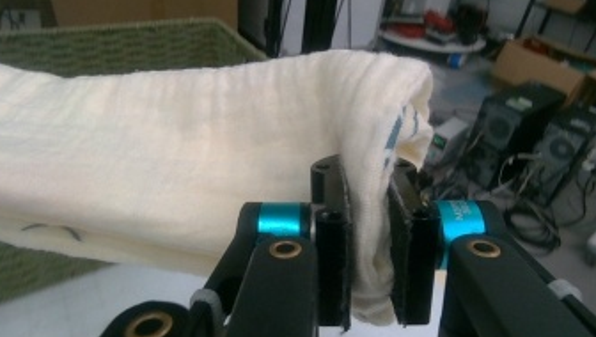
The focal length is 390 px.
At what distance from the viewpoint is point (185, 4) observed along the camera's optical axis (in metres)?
1.837

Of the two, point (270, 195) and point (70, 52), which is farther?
point (70, 52)

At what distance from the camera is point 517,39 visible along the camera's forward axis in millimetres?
2496

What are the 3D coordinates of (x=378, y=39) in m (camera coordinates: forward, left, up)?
(2.766, -0.587, 0.928)

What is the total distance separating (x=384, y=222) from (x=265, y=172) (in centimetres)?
6.6

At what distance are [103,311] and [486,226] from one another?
31.7 centimetres

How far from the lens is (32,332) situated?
290 mm

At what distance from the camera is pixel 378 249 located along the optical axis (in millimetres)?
89

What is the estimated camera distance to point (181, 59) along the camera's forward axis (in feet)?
1.747

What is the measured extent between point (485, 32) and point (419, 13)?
1.754ft

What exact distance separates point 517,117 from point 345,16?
4.084 feet

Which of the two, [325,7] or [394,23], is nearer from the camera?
[325,7]

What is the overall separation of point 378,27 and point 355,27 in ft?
0.671

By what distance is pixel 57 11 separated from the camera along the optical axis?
1558 millimetres

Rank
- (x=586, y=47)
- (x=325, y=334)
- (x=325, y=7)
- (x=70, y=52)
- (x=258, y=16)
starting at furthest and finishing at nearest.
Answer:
(x=586, y=47) > (x=258, y=16) > (x=325, y=7) > (x=70, y=52) > (x=325, y=334)

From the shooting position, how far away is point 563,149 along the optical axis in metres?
1.375

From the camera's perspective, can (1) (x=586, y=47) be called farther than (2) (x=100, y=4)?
Yes

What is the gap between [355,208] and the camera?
0.302 ft

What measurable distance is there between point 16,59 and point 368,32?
7.586 ft

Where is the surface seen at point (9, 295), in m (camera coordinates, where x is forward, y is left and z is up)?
(0.303, 0.220, -0.097)

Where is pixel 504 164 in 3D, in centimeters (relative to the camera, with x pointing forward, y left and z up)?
(148.1, -82.3, 1.8)

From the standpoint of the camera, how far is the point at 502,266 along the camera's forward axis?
0.062 metres

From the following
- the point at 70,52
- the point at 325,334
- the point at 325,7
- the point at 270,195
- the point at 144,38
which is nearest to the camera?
the point at 270,195
